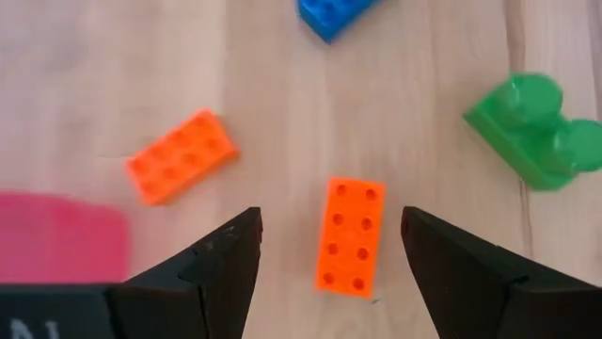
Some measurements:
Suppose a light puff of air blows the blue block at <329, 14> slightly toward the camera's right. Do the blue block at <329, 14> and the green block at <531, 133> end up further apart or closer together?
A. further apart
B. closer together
B
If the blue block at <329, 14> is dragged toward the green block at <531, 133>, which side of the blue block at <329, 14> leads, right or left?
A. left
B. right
B
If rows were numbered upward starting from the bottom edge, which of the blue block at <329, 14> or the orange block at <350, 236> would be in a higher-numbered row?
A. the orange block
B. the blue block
B
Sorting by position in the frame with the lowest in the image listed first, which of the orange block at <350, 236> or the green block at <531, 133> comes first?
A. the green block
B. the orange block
B
